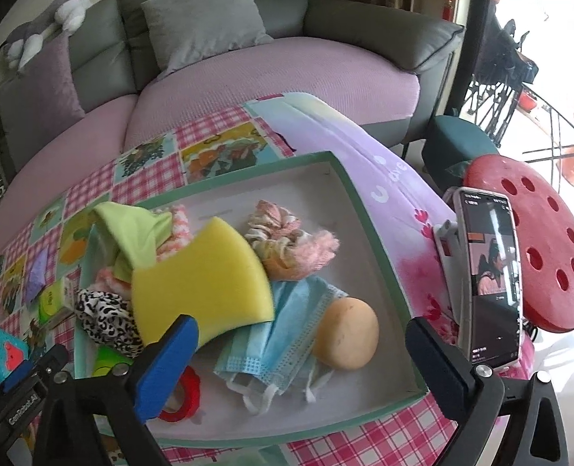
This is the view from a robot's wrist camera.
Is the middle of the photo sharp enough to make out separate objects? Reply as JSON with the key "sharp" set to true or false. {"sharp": true}
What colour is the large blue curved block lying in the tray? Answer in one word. Yellow
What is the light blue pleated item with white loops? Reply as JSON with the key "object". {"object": "face mask"}
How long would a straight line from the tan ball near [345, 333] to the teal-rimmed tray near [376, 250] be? ~7.5 cm
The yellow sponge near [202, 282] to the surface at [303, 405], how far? ~11.3 cm
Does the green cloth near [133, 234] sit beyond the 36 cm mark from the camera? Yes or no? no
